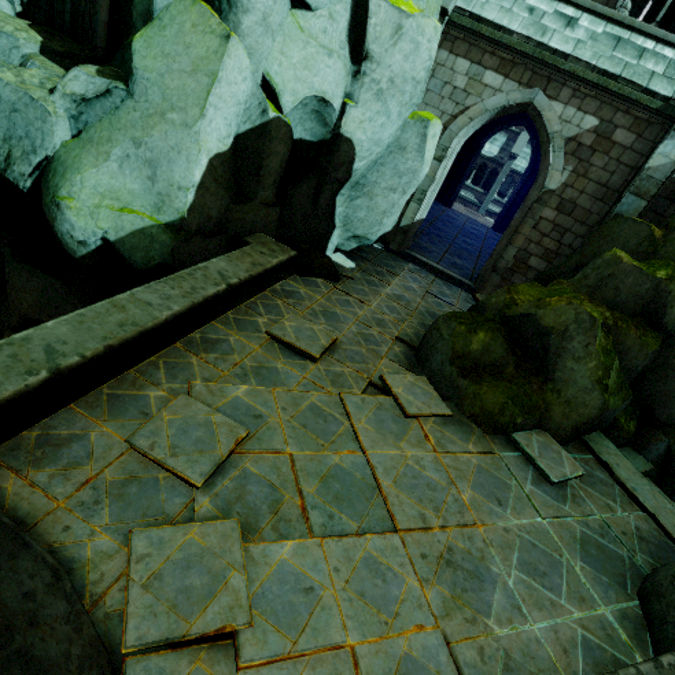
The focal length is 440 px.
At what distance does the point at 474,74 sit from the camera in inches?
470

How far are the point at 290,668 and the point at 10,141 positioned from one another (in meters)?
10.1

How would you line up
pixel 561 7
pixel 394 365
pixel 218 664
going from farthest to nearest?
pixel 561 7, pixel 394 365, pixel 218 664

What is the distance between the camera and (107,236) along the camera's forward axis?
7.99 m

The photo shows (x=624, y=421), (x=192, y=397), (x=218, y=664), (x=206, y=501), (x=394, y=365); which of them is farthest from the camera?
(x=624, y=421)

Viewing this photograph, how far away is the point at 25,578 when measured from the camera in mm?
3479

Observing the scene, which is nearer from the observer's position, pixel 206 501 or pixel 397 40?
pixel 206 501

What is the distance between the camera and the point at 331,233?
1149 centimetres

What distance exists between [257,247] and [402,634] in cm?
697

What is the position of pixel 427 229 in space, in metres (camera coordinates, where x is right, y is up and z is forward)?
(3.63, 4.35, 17.97)

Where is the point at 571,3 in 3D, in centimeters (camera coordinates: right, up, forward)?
(579, 827, 1115)

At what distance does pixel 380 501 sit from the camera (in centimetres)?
557

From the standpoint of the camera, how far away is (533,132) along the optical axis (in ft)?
69.4

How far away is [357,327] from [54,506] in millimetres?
6364

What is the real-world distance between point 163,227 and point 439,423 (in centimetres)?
588

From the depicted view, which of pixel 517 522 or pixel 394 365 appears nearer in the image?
pixel 517 522

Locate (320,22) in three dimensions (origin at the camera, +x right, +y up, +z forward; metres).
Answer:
(-0.33, 5.92, 8.40)

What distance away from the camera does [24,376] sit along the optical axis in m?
4.27

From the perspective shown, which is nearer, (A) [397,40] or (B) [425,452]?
(B) [425,452]

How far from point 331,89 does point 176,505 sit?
8222mm

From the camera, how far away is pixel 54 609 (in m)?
3.38

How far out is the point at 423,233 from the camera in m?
17.2

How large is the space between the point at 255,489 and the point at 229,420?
990mm
